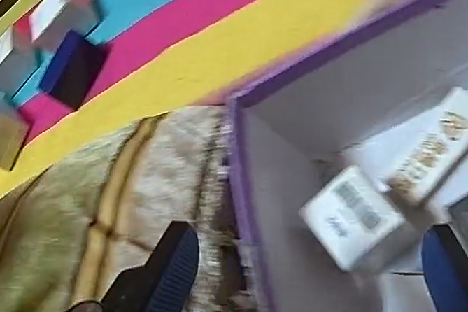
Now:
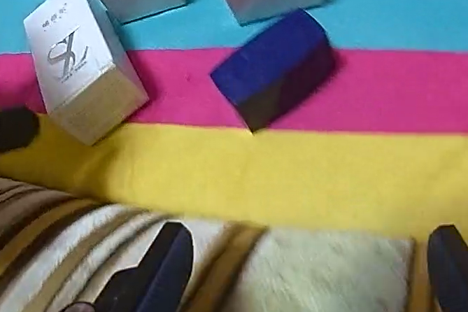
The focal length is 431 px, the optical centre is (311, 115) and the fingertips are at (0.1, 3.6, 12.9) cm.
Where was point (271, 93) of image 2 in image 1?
[75, 85]
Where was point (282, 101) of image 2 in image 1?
[86, 86]
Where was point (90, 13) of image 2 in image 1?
out of view
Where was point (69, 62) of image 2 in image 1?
out of view
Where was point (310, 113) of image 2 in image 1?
[99, 84]
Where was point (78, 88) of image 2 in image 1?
out of view
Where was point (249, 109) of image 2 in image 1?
[70, 100]
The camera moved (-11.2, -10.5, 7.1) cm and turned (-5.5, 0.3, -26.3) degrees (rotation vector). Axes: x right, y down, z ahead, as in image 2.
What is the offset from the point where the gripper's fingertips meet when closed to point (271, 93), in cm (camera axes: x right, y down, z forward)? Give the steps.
In image 1: (75, 85)
Lens distortion: too large to triangulate
Depth ≈ 16.9 cm
Right of the camera = (x − centre x) × depth / focal length = (271 − 311) × 16.9 / 431 = -1.6 cm
Down from the camera = (y − centre y) × depth / focal length = (93 − 115) × 16.9 / 431 = -0.9 cm
Offset = (right, down, depth) − fingertips = (-1.6, -0.9, 16.9) − (0.1, 3.6, 12.9) = (-1.7, -4.5, 4.0) cm
Would closing now pinch that exact spot? no
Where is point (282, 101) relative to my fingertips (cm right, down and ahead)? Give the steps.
In image 1: (86, 86)
Lens distortion: too large to triangulate
Depth ≈ 17.8 cm
Right of the camera = (x − centre x) × depth / focal length = (282 − 311) × 17.8 / 431 = -1.2 cm
Down from the camera = (y − centre y) × depth / focal length = (101 − 115) × 17.8 / 431 = -0.6 cm
Offset = (right, down, depth) − fingertips = (-1.2, -0.6, 17.8) − (0.1, 3.6, 12.9) = (-1.3, -4.2, 4.9) cm
Would closing now pinch that exact spot? no
